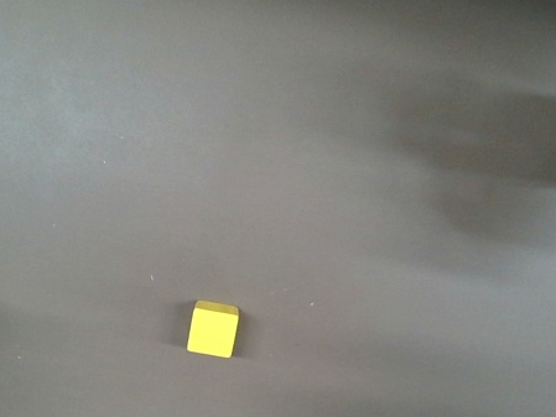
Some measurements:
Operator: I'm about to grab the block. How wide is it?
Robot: 0.051 metres
